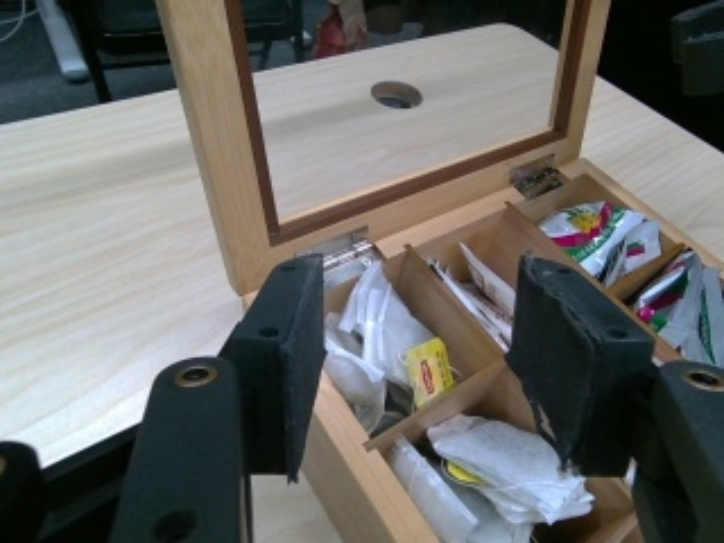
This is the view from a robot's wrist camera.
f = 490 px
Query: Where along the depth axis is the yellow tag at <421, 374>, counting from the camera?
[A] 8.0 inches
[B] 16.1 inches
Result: A
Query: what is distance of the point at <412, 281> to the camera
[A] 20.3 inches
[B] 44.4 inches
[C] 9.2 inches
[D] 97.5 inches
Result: C
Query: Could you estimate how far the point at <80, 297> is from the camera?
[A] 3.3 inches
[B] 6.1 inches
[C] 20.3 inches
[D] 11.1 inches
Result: D
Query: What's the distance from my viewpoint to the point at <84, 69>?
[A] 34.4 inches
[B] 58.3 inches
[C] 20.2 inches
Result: B
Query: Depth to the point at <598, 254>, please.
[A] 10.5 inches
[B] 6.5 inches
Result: A
